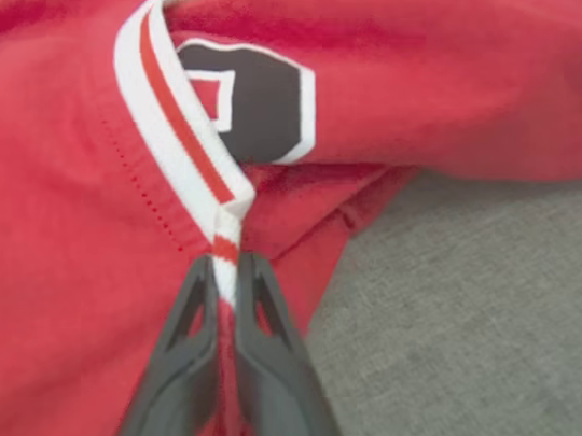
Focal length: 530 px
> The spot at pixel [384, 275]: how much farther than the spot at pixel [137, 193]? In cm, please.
2.3 centimetres.
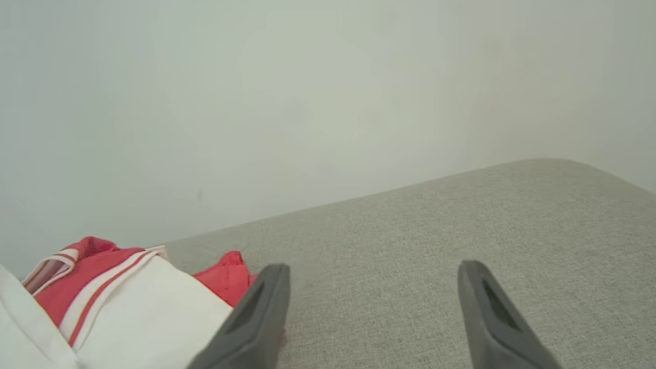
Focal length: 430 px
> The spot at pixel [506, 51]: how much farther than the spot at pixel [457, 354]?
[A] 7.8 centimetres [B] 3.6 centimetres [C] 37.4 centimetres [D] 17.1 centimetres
[C] 37.4 centimetres
